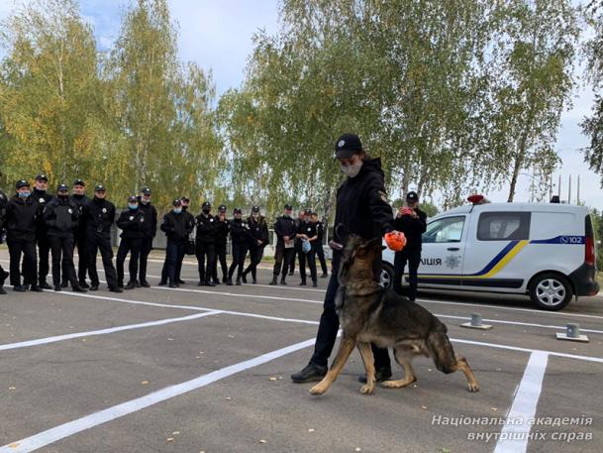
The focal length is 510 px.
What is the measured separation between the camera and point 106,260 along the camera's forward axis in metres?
10.5

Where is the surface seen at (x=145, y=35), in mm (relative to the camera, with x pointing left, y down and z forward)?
(9193, -11230, 30165)

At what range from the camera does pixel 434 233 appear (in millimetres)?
11318

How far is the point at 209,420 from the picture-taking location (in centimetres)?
361

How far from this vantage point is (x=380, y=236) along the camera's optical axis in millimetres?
4320

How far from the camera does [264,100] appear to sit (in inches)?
930

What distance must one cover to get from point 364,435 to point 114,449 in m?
1.59

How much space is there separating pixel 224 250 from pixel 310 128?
1037cm

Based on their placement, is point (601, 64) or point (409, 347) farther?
point (601, 64)

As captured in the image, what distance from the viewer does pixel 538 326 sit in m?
8.16

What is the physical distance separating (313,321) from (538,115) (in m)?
17.7

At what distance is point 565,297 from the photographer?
1008 centimetres

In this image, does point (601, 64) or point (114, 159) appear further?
point (114, 159)

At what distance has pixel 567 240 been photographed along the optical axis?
396 inches

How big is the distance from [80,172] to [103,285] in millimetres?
19985

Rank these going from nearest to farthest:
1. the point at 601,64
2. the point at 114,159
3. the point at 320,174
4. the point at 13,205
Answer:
the point at 13,205 → the point at 601,64 → the point at 320,174 → the point at 114,159

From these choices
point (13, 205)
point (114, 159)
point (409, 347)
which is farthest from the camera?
point (114, 159)

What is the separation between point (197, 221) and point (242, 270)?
5.86 ft

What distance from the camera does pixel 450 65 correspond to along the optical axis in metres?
19.7

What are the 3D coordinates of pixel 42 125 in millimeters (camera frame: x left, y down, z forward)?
(14155, -5511, 28014)

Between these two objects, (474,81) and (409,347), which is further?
(474,81)

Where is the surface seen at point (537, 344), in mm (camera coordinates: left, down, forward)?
(-3073, 1536, 6688)

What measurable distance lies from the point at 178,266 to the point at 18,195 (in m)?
3.75
